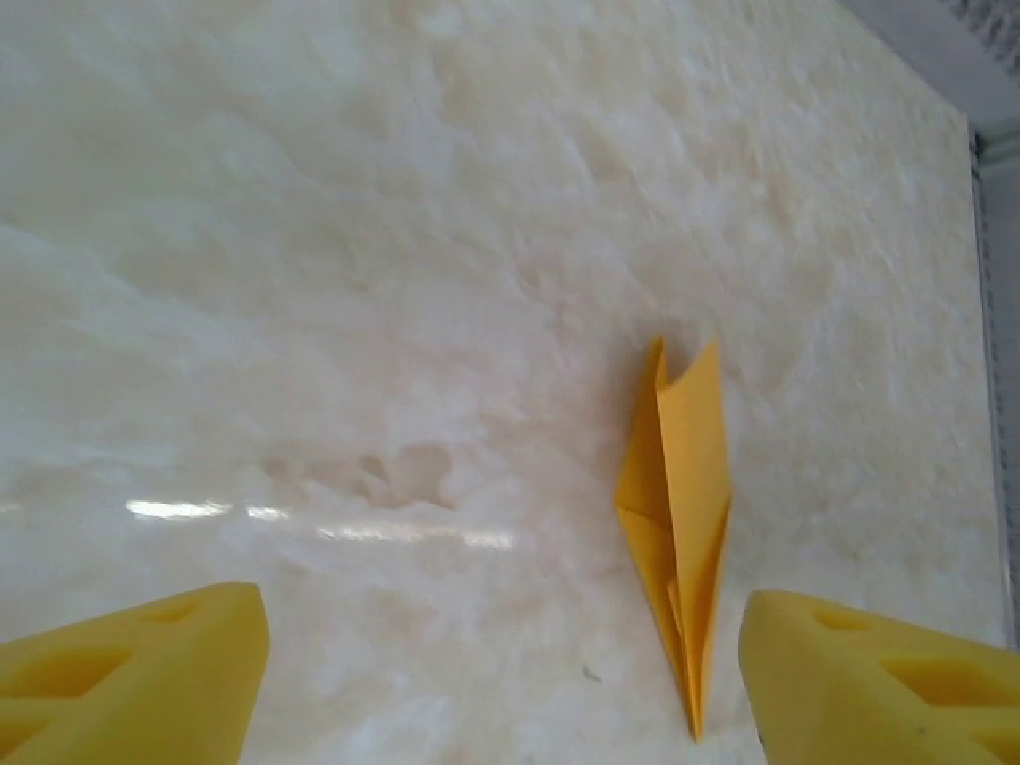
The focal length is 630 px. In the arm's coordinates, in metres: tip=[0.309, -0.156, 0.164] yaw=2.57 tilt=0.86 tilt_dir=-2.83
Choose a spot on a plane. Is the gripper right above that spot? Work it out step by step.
Plane: pixel (678, 542)
Going straight down, the gripper lands at: (242, 548)
Error right in the image ≈ 0.180 m
Error up in the image ≈ -0.002 m
Image right, in the arm's axes = (cos(yaw), sin(yaw)) = (cos(2.57), sin(2.57)) = (-0.841, 0.541)
Image up, in the arm's axes = (-sin(yaw), cos(yaw)) = (-0.541, -0.841)
Move = error right × image right + error up × image up = 0.180 × (-0.841, 0.541) + (-0.002) × (-0.541, -0.841) = (-0.150, 0.099) m
Target = tip + move = (0.309, -0.156) + (-0.150, 0.099) = (0.159, -0.057) m
Length of the move = √((-0.150)² + 0.099²) = 0.180 m
Lined up (within 0.02 m)? 0.180 ≥ 0.02, so no
